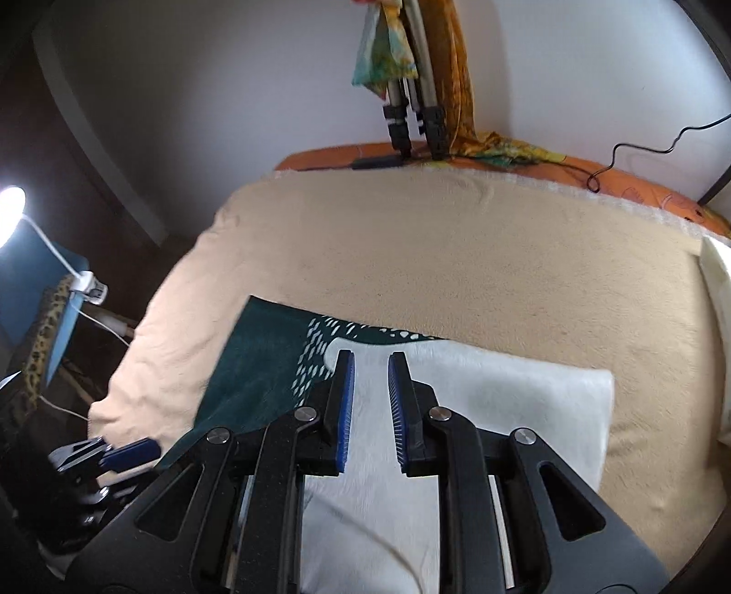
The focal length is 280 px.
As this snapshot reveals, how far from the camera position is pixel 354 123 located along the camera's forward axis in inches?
15.22

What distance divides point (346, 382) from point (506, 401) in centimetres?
10.3

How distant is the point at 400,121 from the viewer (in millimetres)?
302

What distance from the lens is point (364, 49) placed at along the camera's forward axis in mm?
226

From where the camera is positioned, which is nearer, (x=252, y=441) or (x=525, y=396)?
(x=252, y=441)

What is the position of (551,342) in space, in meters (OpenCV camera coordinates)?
(0.118, 0.036, 0.151)

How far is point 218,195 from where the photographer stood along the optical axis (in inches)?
28.05

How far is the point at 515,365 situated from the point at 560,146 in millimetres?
301

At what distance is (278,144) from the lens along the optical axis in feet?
1.570

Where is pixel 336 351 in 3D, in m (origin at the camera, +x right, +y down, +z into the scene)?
(-0.021, 0.045, 0.194)

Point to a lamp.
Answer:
(12, 206)

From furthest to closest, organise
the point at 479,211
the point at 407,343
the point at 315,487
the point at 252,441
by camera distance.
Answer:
1. the point at 479,211
2. the point at 407,343
3. the point at 315,487
4. the point at 252,441

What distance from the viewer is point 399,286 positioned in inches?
8.51

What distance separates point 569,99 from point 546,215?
171 mm

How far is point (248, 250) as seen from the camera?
318 mm

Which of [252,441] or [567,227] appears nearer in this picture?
[252,441]

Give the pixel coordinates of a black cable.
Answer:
[639,147]

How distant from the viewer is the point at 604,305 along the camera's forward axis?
0.490 feet

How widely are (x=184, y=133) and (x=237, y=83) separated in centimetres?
28.3
